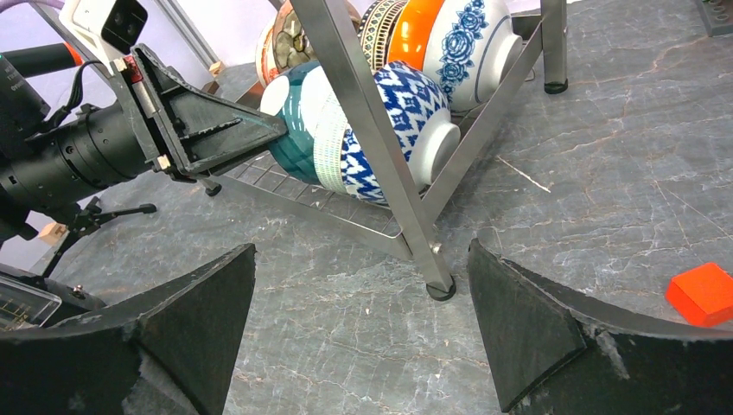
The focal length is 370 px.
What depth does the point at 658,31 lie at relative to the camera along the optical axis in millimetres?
395

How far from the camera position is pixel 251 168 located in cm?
54.0

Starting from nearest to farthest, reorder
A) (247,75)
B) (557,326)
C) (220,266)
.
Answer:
(557,326) < (220,266) < (247,75)

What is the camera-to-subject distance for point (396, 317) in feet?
0.99

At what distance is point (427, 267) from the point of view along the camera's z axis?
10.66 inches

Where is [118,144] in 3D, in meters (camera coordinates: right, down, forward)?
(-0.187, -0.049, 0.282)

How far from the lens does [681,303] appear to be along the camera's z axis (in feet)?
0.73

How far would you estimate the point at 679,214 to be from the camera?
0.872ft

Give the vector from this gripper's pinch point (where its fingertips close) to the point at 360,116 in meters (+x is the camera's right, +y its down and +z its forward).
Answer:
(0.000, -0.063, 0.039)

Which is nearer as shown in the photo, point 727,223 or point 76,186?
point 727,223

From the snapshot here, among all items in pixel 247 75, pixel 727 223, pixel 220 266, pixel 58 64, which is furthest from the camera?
pixel 247 75

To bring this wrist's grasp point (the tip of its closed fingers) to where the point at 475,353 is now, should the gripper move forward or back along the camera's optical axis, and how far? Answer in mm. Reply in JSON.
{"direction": "forward", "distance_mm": 111}

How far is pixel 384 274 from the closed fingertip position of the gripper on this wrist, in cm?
18.9

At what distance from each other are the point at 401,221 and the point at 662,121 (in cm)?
26.2

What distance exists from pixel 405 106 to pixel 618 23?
350 mm

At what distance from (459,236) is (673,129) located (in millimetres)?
200

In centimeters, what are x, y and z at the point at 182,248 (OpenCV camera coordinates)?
(-23.5, 5.1, 48.1)

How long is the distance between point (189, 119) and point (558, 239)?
0.30 m

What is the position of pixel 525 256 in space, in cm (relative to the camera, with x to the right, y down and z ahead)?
(12.6, 3.7, 29.1)

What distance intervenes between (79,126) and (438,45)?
0.28 m

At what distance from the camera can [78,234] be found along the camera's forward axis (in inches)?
22.76

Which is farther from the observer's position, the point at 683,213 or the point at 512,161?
the point at 512,161

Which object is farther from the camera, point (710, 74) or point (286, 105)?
point (710, 74)

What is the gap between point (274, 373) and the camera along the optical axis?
0.31 metres

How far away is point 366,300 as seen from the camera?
0.32m

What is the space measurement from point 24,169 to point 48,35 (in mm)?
579

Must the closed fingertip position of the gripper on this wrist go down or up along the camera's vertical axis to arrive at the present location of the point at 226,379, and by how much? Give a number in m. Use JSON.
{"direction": "down", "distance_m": 0.037}
